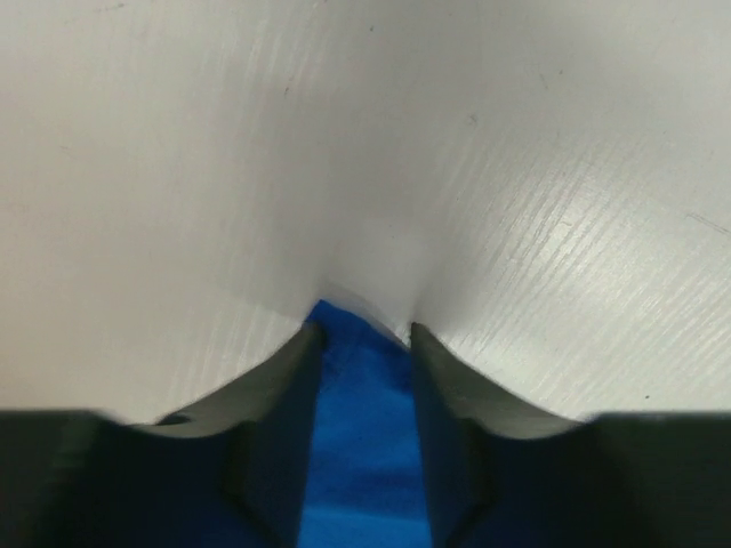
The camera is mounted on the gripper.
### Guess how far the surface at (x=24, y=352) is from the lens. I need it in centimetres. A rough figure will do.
Depth: 18 cm.

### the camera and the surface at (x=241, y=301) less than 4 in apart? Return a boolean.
False

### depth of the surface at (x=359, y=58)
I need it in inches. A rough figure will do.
Estimated at 5 in.

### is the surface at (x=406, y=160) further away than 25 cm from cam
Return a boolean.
False

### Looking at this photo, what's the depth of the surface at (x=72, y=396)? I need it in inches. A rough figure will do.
I'd say 7 in.

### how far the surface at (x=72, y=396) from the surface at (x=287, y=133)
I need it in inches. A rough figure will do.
It comes to 6 in.

